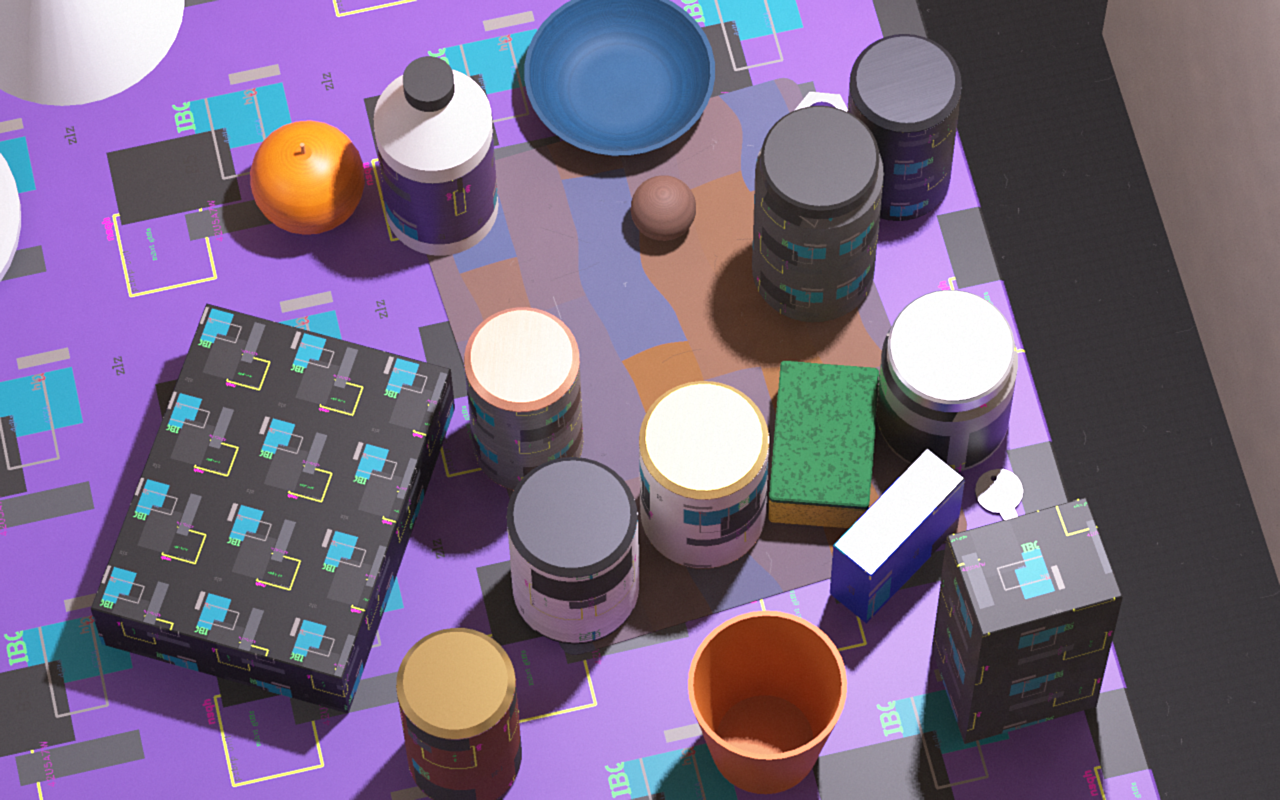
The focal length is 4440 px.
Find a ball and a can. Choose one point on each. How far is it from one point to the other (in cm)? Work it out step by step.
Ball: pixel (663, 208), depth: about 267.1 cm
Can: pixel (703, 474), depth: about 251.8 cm
Gap in the image plane: about 15.9 cm
Depth gap = 267.1 - 251.8 = 15.3 cm
Total distance = sqrt(gap in the image plane^2 + depth gap^2) = sqrt(15.9^2 + 15.3^2) = 22.1 cm
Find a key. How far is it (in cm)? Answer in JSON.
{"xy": [999, 493], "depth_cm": 262.9}
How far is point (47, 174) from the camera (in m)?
2.73
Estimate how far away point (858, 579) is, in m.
2.55
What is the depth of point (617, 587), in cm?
253.6
